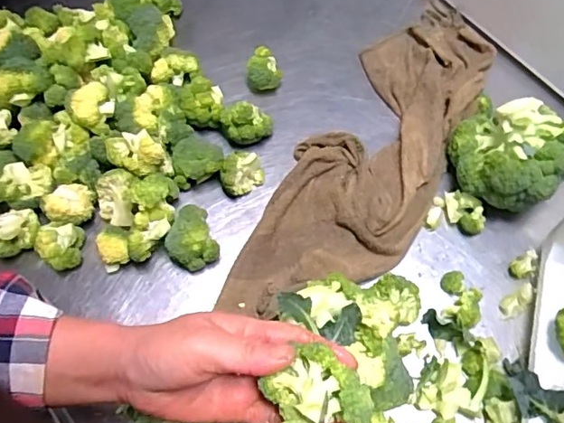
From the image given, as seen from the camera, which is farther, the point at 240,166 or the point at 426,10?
the point at 426,10

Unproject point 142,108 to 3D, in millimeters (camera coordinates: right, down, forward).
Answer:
(-153, -114, 582)

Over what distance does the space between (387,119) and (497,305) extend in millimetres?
246

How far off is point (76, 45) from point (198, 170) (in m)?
0.189

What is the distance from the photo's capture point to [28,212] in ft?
1.829

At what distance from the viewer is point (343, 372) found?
31.5 cm

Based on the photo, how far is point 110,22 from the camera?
0.664 m

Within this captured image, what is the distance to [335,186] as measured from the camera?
22.01 inches

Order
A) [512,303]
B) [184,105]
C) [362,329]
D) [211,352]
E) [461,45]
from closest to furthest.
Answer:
[211,352] < [362,329] < [512,303] < [184,105] < [461,45]

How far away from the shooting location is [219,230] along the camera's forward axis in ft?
1.881

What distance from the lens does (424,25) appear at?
2.255 ft

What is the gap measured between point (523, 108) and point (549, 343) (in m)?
0.224

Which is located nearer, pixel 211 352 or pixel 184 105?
pixel 211 352

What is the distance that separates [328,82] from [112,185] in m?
0.288

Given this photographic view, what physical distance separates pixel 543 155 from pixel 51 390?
0.460 meters

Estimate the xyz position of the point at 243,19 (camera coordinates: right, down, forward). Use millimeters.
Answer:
(-51, -255, 703)

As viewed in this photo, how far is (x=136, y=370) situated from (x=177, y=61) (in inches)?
16.52

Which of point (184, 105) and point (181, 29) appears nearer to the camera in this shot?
point (184, 105)

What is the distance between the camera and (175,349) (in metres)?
0.313

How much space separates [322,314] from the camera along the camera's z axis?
435 millimetres

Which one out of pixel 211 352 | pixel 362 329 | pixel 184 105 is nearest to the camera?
pixel 211 352

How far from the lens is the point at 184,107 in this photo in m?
0.599

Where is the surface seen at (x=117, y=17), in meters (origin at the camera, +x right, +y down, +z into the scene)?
(-0.206, -0.243, 0.667)
